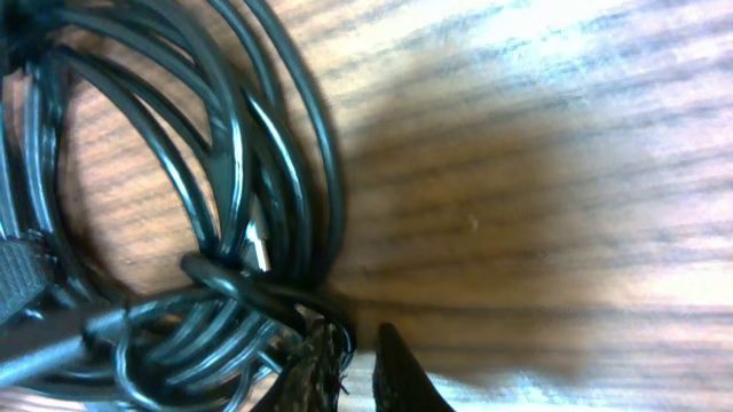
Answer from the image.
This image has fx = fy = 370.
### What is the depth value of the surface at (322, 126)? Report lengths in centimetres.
9.1 centimetres from the camera.

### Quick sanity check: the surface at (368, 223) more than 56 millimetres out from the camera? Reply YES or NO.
YES.

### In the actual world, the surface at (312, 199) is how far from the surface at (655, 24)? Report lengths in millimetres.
81 millimetres

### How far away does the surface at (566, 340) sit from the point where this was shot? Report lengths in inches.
It's roughly 3.4 inches from the lens.

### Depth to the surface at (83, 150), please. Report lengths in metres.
Somewhere near 0.116 metres.

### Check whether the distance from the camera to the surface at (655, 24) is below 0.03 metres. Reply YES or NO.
NO.

